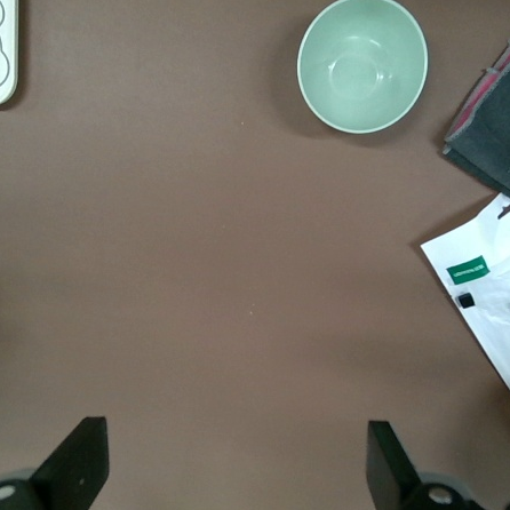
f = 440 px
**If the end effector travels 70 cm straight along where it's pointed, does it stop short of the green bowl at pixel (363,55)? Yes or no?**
No.

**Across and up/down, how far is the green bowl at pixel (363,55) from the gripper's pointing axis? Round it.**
Right 4 in / up 10 in.

